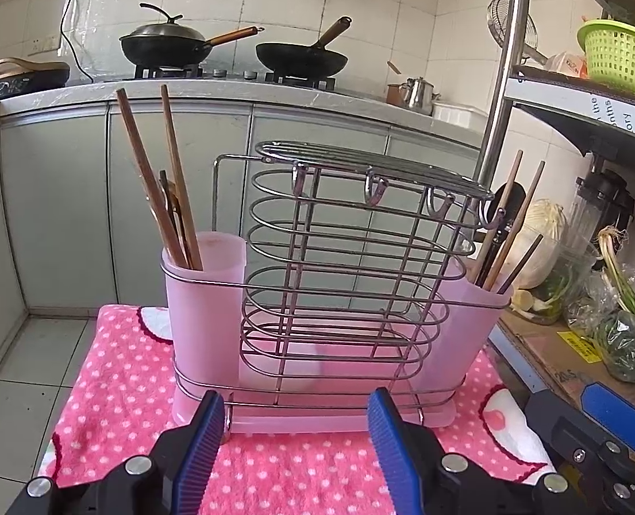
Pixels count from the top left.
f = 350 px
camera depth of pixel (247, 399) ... 27.5 cm.
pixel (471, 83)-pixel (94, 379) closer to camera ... Pixel (94, 379).
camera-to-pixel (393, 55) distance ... 138.3 cm.
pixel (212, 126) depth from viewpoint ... 86.8 cm.
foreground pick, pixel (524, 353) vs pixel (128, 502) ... Pixel (128, 502).
